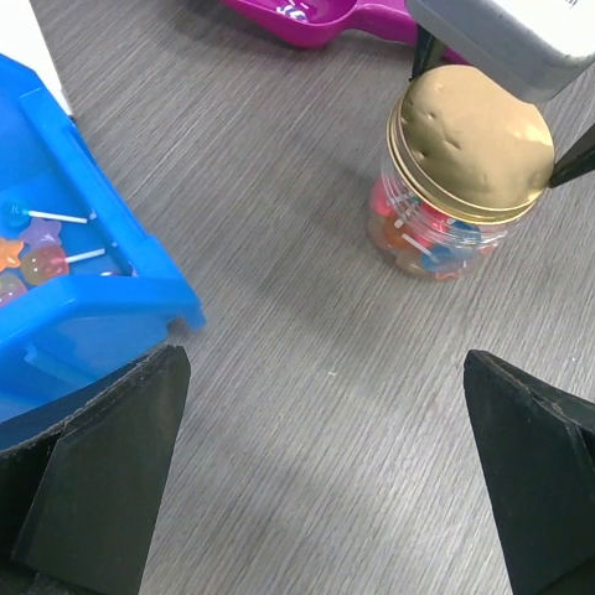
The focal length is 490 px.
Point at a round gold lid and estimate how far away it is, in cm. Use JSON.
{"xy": [471, 148], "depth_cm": 22.1}
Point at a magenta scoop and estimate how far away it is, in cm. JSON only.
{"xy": [305, 24], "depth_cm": 30.4}
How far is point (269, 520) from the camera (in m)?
0.236
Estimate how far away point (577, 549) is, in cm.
8.3
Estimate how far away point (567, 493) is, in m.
0.086
